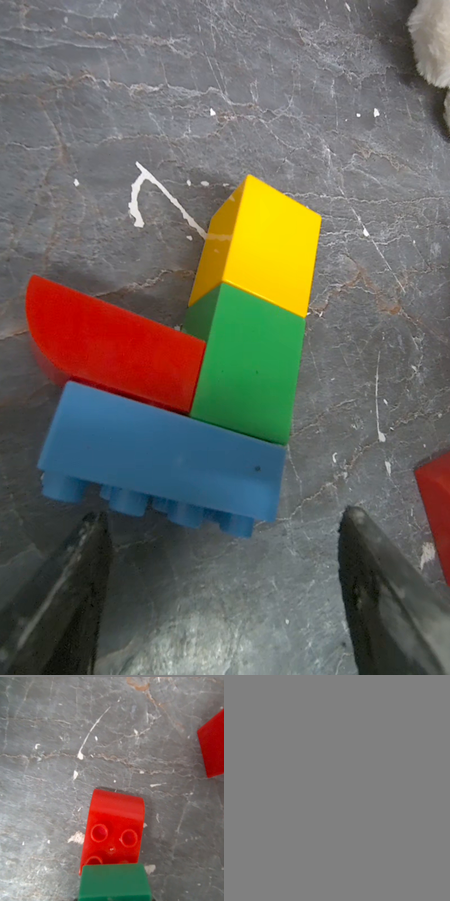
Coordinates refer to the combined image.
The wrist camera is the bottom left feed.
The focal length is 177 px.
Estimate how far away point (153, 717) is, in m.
0.120
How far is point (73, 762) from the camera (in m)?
0.116
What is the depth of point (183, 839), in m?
0.120
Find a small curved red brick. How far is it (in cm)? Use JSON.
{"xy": [113, 823], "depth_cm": 9.6}
